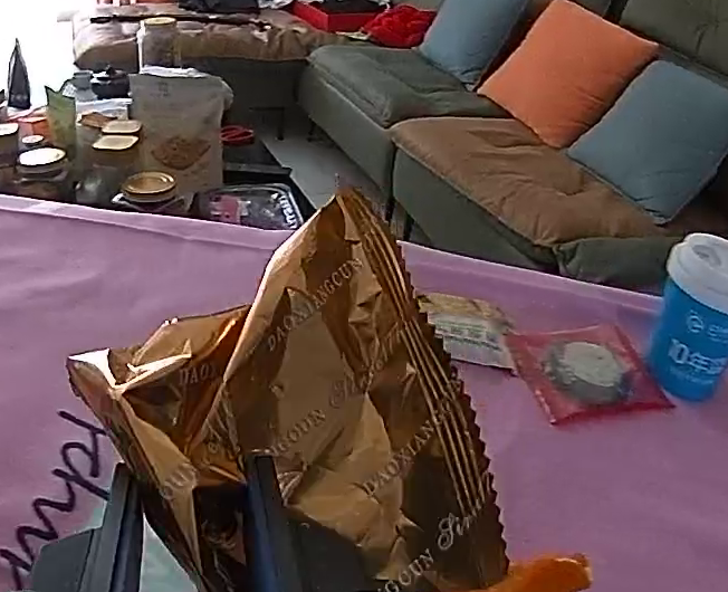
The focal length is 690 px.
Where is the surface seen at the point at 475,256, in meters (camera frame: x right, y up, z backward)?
(0.247, 0.086, -1.501)

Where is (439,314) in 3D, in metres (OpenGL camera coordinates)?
(0.040, -0.010, -0.363)

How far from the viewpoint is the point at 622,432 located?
1.054ft

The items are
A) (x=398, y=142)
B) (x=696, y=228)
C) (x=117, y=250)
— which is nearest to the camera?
(x=117, y=250)

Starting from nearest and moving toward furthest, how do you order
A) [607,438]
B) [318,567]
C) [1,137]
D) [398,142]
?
[318,567], [607,438], [1,137], [398,142]

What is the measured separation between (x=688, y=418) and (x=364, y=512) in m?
0.283

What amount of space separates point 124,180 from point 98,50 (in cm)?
137.4

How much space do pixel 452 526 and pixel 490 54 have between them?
7.132 ft

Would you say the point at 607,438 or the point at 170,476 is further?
the point at 607,438

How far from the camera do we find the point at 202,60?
232.8 cm

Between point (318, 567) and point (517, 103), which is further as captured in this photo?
point (517, 103)

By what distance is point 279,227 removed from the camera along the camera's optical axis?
3.569 feet

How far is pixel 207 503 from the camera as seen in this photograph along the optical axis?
105 mm

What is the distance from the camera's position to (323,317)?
5.16 inches

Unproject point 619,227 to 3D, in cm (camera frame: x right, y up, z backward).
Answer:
(52.6, 13.8, -132.8)

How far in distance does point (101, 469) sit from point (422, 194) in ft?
4.921

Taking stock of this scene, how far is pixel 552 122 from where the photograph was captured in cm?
177.7

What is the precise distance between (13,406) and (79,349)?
0.051 metres

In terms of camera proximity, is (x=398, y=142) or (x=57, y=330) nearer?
(x=57, y=330)

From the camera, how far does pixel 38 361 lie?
0.995 ft

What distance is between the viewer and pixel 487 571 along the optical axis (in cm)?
11.9

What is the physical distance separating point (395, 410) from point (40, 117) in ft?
4.596

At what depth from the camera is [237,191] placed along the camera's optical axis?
3.950 ft
